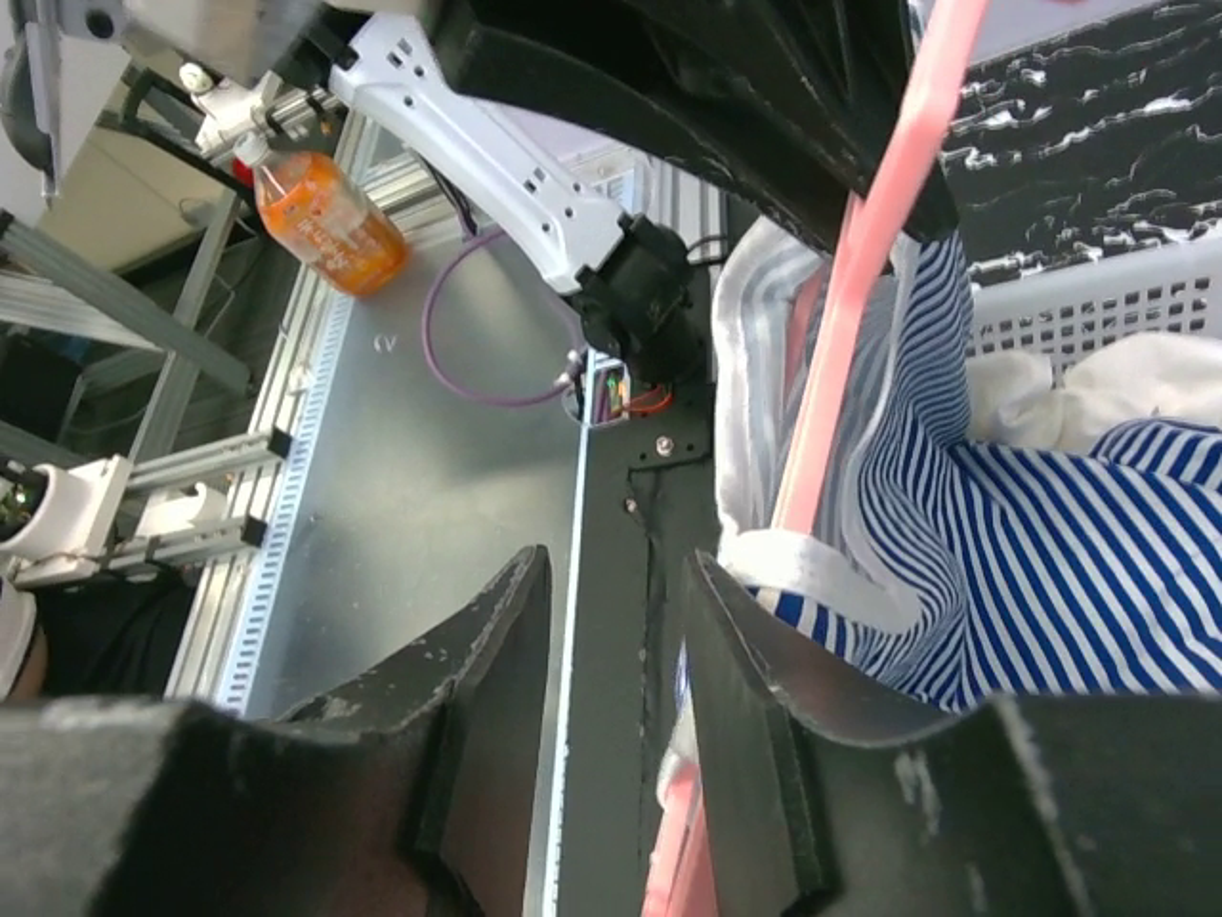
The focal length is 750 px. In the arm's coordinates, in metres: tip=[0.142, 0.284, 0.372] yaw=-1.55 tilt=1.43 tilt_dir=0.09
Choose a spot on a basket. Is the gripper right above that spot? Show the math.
Basket: at (1062, 314)
Where the gripper would land: (873, 790)
Error right in the image ≈ 0.156 m
Error up in the image ≈ 0.224 m
Image right, in the arm's axes = (cos(yaw), sin(yaw)) = (cos(-1.55), sin(-1.55)) = (0.021, -1.000)
Image up, in the arm's axes = (-sin(yaw), cos(yaw)) = (1.000, 0.021)
Move = error right × image right + error up × image up = 0.156 × (0.021, -1.000) + 0.224 × (1.000, 0.021) = (0.227, -0.151) m
New position = tip + move = (0.142, 0.284) + (0.227, -0.151) = (0.369, 0.133) m
Distance to move = √(0.227² + (-0.151)²) = 0.273 m
Lined up (within 0.02 m)? 0.273 ≥ 0.02, so no
